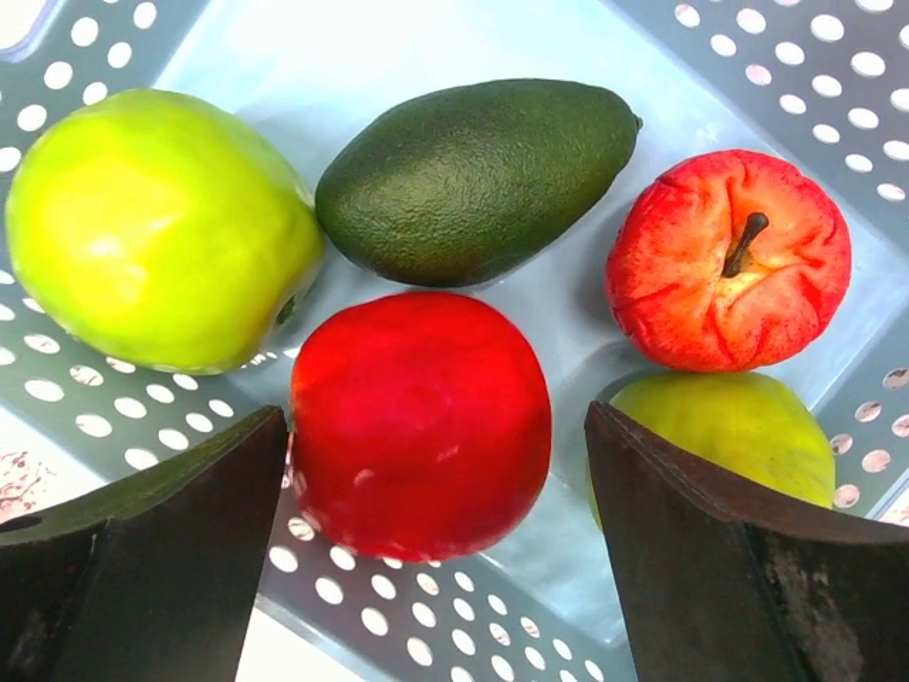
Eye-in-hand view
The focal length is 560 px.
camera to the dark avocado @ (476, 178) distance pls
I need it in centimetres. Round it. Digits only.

15

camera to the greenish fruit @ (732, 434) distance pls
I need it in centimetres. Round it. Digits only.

15

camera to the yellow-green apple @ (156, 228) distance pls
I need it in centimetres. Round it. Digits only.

13

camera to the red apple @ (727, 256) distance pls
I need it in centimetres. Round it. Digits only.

14

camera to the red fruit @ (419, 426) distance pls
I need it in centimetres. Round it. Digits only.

13

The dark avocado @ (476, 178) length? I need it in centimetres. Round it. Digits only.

8

